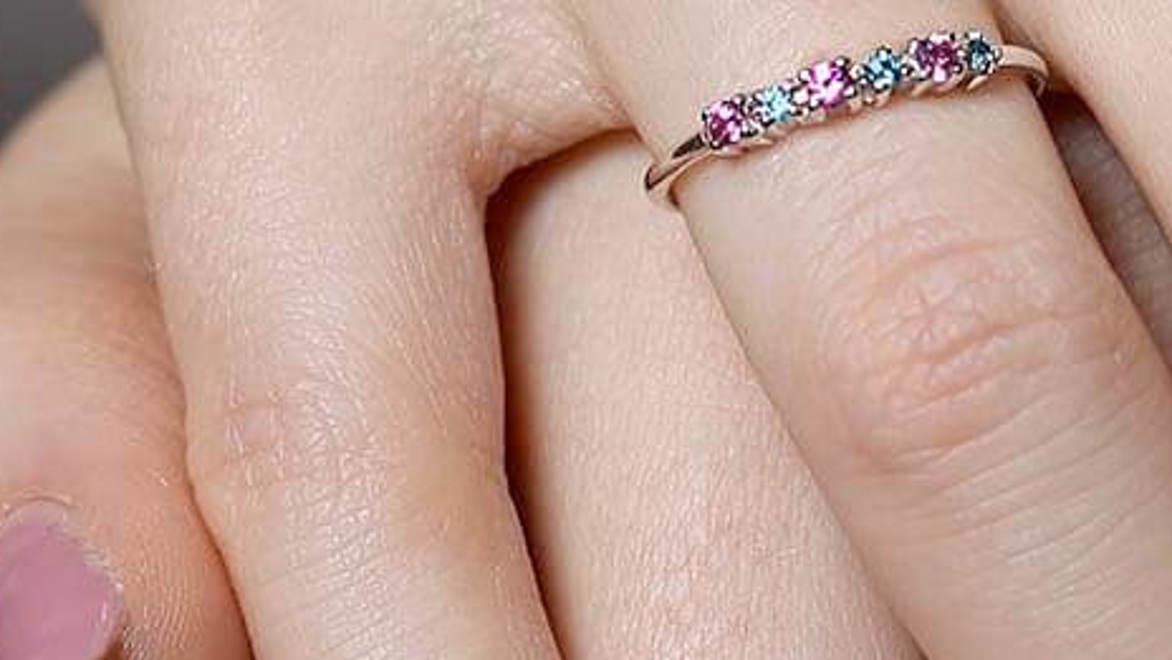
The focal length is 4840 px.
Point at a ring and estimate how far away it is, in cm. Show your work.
Location: (847, 94)
Edge pixels: (645, 170), (1036, 51)
Span in pixels = √((1036 - 645)² + (170 - 51)²) = 409 px
True span ≈ 1.9 cm
Depth = focal length × true span / span in pixels = 4840 × 1.9 / 409 = 22.5 cm
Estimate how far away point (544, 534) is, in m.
0.235
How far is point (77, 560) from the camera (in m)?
0.225
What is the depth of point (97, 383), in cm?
23.5
